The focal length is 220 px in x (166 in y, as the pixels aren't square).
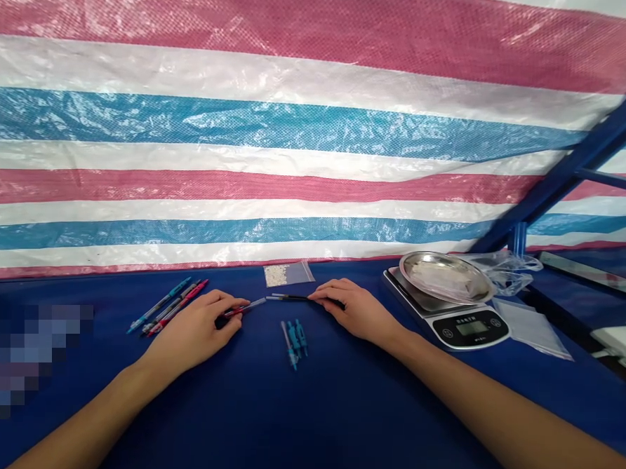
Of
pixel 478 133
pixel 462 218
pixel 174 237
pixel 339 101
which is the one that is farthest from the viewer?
pixel 462 218

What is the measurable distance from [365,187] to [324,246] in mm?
204

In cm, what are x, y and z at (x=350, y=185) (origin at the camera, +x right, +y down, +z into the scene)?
(6.4, -11.3, 38.5)

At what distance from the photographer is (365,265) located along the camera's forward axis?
0.535m

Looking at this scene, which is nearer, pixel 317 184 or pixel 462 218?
pixel 317 184

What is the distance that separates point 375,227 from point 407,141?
0.753 feet

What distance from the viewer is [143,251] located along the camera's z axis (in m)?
0.438

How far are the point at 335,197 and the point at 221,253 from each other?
0.966ft

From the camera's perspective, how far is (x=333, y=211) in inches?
18.18

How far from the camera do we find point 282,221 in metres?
0.462

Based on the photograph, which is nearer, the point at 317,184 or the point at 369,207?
the point at 317,184

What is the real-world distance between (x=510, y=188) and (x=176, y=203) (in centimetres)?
62.7

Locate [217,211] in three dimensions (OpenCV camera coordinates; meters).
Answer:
(-0.188, -0.059, 0.413)

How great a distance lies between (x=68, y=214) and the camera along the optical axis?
356mm

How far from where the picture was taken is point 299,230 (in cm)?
47.9

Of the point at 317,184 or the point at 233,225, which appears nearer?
the point at 317,184

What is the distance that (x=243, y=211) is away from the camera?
0.426 m

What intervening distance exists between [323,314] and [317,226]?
22.7 cm

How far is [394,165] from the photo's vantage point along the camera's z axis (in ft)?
1.173

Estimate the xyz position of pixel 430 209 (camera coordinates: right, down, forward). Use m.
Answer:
(0.238, -0.069, 0.469)

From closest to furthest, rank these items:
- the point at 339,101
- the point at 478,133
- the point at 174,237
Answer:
the point at 339,101 → the point at 478,133 → the point at 174,237

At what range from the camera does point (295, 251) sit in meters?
0.510

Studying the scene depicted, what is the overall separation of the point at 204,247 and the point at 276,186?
24.2 cm
